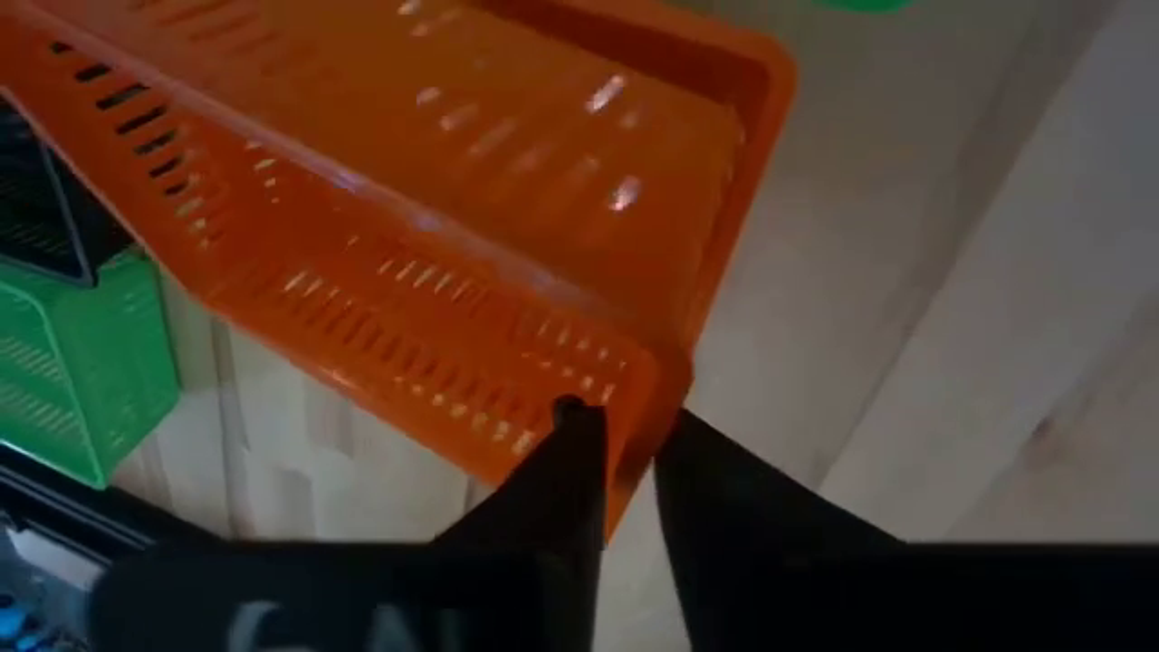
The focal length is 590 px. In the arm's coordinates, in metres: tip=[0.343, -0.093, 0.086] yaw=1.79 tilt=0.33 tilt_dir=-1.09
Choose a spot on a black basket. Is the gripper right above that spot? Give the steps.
Black basket: at (62, 234)
Going straight down, the gripper lands at: (709, 270)
Offset right in the image ≈ -0.241 m
Offset up in the image ≈ 0.004 m
Image right, in the arm's axes = (cos(yaw), sin(yaw)) = (cos(1.79), sin(1.79)) = (-0.217, 0.976)
Image up, in the arm's axes = (-sin(yaw), cos(yaw)) = (-0.976, -0.217)
Move = offset right * image right + offset up * image up = -0.241 * (-0.217, 0.976) + 0.004 * (-0.976, -0.217) = (0.048, -0.236) m
New position = tip + move = (0.343, -0.093) + (0.048, -0.236) = (0.391, -0.329) m
Distance to move = sqrt(0.048^2 + (-0.236)^2) = 0.241 m
Lined up (within 0.02 m)? 0.241 >= 0.02, so no
